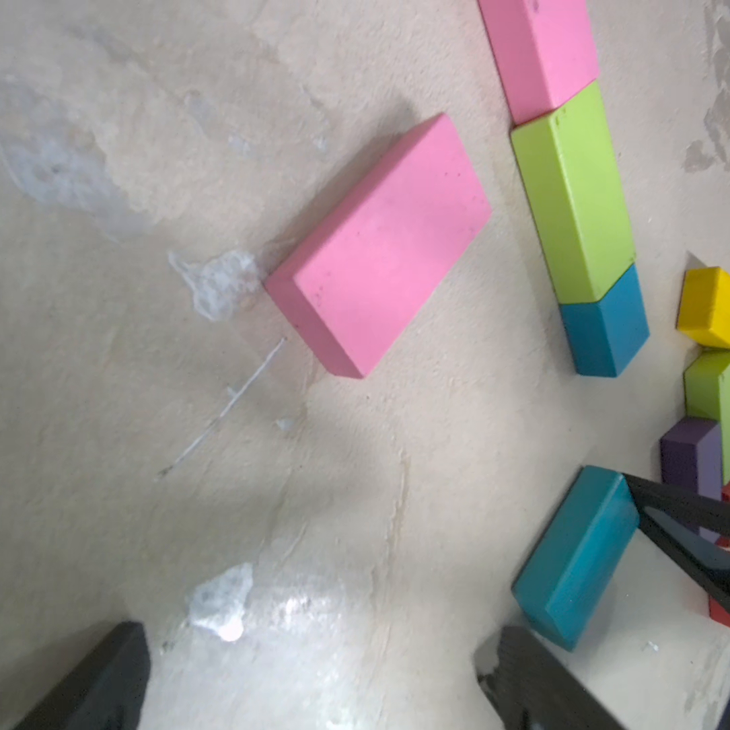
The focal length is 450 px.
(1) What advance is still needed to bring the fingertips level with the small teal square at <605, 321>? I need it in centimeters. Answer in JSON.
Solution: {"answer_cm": 8.5}
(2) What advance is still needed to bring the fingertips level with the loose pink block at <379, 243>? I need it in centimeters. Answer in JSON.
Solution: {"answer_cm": 4.0}
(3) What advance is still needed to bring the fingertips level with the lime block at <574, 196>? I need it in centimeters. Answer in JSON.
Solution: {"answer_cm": 8.6}
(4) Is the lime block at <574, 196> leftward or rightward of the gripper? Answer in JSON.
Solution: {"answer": "right"}
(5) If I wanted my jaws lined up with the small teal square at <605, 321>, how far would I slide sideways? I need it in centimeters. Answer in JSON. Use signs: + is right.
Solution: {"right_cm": 9.4}
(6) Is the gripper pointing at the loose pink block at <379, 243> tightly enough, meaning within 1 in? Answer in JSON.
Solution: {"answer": false}
